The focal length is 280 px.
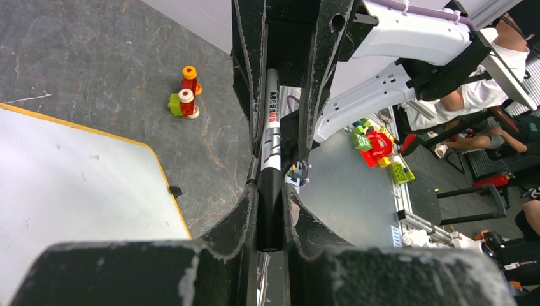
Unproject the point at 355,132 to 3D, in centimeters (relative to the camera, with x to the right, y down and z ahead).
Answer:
(26.6, -7.2, 91.0)

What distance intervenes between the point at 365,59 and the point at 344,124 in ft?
1.11

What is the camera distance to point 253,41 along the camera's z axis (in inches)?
6.25

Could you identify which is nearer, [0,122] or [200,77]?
[0,122]

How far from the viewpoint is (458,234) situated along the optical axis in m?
0.94

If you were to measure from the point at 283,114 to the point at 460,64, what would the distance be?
42.5 centimetres

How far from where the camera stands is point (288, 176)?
0.66 m

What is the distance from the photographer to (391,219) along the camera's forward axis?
0.82 metres

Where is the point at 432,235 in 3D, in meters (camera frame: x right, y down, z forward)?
(0.507, 0.261, 0.875)

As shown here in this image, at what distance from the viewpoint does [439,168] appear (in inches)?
133.35

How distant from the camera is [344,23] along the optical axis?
0.526 ft

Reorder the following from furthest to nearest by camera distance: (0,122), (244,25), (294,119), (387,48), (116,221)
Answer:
(294,119)
(387,48)
(116,221)
(0,122)
(244,25)

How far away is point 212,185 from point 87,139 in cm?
24.4

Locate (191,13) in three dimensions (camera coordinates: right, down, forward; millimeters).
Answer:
(-208, -356, 692)

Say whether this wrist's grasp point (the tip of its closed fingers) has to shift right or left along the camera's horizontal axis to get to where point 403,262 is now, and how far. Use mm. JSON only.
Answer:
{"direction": "right", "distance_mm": 18}

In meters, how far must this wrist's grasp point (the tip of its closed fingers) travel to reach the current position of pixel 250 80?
0.06

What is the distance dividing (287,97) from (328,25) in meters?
0.59

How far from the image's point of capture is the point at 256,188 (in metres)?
0.13

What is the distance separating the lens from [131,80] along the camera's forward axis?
53.8cm

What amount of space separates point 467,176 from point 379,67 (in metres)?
3.97

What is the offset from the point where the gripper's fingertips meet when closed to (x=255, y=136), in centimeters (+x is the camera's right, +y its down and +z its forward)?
(-0.9, -2.9, 0.8)

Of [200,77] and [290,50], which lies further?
[200,77]

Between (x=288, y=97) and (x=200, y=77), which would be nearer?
(x=200, y=77)

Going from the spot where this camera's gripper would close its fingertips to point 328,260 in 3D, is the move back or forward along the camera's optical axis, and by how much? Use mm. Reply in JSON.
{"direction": "back", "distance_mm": 116}

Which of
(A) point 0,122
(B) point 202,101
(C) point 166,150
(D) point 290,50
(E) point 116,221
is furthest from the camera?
(B) point 202,101

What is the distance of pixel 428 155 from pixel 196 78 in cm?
345.4

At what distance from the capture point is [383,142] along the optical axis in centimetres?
92.6
